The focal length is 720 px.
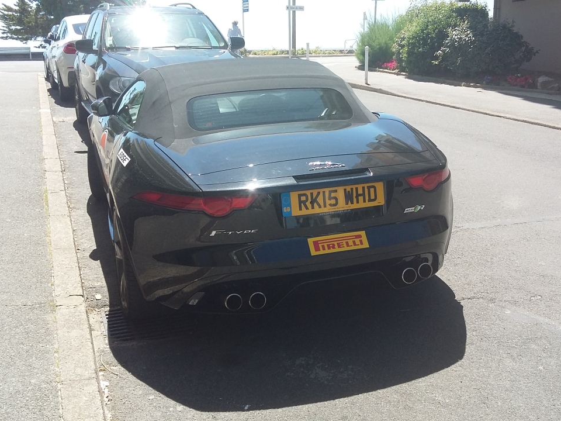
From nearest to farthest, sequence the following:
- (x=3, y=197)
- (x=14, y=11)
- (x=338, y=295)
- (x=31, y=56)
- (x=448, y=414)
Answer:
(x=448, y=414) < (x=338, y=295) < (x=3, y=197) < (x=31, y=56) < (x=14, y=11)

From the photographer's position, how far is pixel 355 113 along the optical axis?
4654mm

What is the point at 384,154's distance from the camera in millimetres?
3879

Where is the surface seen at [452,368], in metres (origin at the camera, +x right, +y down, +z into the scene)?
(0.87, 0.80, 3.65)

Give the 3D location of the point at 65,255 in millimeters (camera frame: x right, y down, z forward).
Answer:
(-1632, 343, 5435)

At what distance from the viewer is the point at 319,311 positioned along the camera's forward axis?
4.43m

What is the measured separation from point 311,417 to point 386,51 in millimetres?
23981

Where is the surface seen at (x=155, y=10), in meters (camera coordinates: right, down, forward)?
(-1.83, -2.92, 10.48)

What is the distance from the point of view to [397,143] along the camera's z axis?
160 inches

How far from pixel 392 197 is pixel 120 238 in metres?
1.55

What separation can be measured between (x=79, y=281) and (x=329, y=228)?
2.12m

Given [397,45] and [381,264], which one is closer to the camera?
[381,264]

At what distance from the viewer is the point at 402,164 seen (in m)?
3.82

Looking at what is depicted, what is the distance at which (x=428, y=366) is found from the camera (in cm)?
368

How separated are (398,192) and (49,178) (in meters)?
5.26

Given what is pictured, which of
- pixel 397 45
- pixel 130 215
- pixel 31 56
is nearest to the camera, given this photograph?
pixel 130 215

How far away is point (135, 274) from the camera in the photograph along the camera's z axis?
389 centimetres

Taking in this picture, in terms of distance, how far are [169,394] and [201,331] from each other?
2.40 feet

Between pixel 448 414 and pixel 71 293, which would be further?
pixel 71 293

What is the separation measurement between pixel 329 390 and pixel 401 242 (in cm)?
86

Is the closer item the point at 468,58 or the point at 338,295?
the point at 338,295

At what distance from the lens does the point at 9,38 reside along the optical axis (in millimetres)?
62935

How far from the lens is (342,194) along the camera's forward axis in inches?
142
